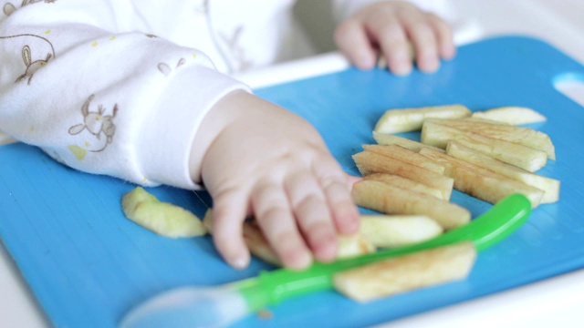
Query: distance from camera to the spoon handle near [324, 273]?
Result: 45.4 cm.
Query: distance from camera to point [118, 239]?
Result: 49.0 cm.
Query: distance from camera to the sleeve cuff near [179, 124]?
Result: 50.7 cm.
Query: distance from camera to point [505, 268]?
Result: 47.4 cm.
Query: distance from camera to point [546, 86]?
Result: 62.8 cm.
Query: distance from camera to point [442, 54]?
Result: 66.1 cm.
